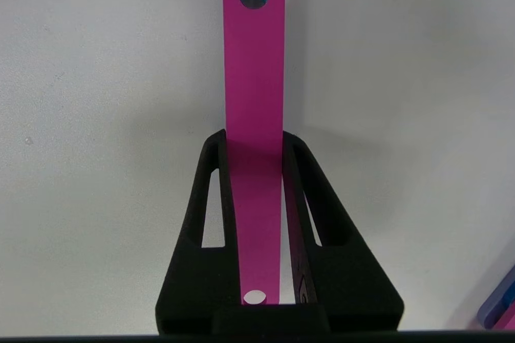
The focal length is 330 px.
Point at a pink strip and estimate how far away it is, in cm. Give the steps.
Position in the image: (254, 77)
Edges: (226, 139), (282, 139)
Size in pixels = 282 − 226 = 56 px
Actual size ≈ 1.9 cm
Distance = focal length × actual size / size in pixels = 330 × 1.9 / 56 = 11.2 cm
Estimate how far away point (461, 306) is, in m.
0.150
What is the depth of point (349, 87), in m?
0.125
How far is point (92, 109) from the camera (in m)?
0.124
